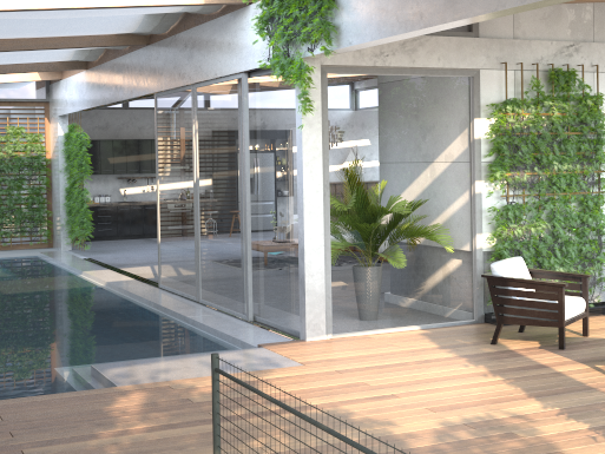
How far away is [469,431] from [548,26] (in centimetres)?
583

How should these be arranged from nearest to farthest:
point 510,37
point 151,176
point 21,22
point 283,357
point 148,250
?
1. point 283,357
2. point 510,37
3. point 21,22
4. point 148,250
5. point 151,176

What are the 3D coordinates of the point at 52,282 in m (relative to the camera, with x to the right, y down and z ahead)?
(-3.85, 0.85, 16.49)

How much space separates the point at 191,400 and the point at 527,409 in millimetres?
2430

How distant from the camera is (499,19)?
10.8m

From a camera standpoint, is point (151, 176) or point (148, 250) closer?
point (148, 250)

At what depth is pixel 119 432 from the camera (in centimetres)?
693

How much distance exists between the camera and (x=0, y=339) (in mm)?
11303

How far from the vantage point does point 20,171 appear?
22180 millimetres

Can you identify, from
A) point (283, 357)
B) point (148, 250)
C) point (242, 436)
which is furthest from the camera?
point (148, 250)

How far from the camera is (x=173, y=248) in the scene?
1418 centimetres

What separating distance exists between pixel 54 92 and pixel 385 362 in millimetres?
14536

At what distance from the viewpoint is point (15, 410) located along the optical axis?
300 inches

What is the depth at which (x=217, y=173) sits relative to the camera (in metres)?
12.4

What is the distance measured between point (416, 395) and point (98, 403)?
231 centimetres

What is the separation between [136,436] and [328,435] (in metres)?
1.23

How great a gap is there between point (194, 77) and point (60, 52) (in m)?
5.07

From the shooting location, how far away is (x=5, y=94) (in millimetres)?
21950

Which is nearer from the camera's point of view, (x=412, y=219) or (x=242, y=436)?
(x=242, y=436)

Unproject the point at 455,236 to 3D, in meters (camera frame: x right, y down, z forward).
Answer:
(1.59, 0.10, 10.77)

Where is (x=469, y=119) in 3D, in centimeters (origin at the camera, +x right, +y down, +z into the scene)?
(174, -112, 1076)

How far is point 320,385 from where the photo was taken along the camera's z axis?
8150 mm

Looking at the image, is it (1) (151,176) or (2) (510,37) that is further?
(1) (151,176)
